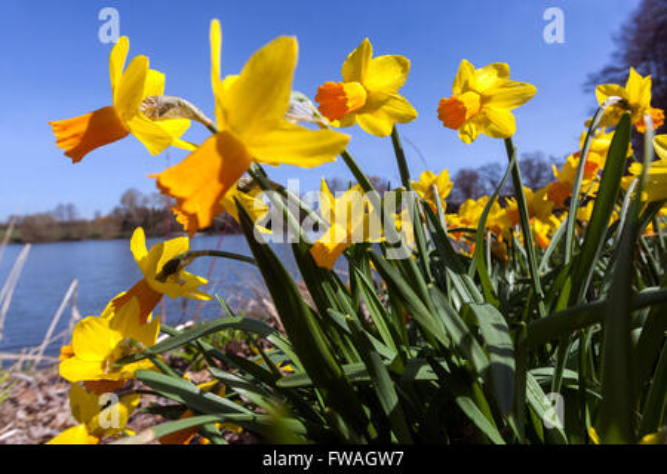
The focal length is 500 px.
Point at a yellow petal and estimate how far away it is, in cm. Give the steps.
Position in the image: (217, 70)
Edge pixels: (214, 19), (218, 128)
Size in the image = sqrt((218 - 214)**2 + (128 - 19)**2) = 109 px
Actual size ~ 4.0 cm
Distance from the camera = focal length * actual size / size in the image = 500 * 4.0 / 109 = 18.3 cm
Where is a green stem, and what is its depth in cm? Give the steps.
Position in the image: (525, 225)
Edge pixels: (509, 138), (543, 316)
Size in the image = sqrt((543 - 509)**2 + (316 - 138)**2) = 181 px
Actual size ~ 11.7 cm
Distance from the camera = focal length * actual size / size in the image = 500 * 11.7 / 181 = 32.3 cm
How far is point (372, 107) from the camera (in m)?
0.30
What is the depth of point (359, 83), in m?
0.30
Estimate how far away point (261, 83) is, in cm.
18.5
